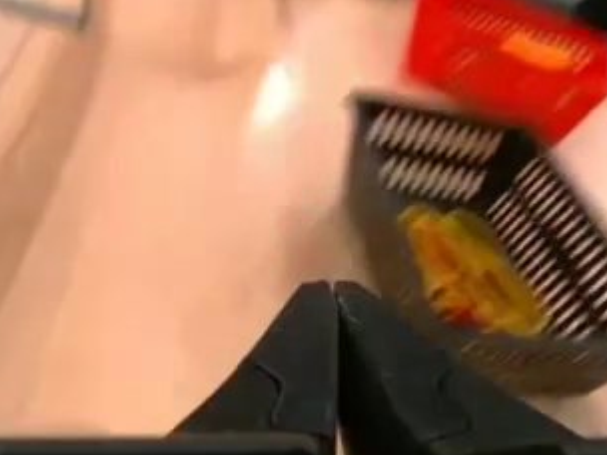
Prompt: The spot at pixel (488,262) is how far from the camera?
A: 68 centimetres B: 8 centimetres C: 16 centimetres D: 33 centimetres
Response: D

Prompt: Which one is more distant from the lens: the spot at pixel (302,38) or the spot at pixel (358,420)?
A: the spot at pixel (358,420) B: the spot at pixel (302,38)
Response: B

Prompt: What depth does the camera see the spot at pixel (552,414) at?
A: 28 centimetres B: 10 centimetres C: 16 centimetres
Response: A

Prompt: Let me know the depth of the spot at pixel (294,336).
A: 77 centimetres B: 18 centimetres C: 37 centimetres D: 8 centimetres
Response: D

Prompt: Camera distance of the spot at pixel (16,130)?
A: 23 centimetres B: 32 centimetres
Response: B

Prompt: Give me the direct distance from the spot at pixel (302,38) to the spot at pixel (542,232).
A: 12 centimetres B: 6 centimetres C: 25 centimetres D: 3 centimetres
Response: C

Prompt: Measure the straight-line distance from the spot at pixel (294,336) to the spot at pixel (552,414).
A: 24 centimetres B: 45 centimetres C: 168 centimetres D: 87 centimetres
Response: A

